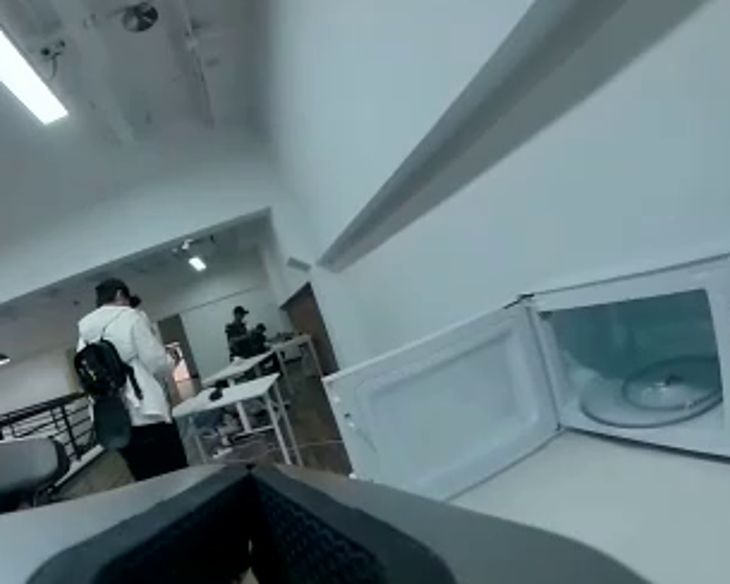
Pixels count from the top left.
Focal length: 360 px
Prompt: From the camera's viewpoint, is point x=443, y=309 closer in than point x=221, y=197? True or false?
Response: true

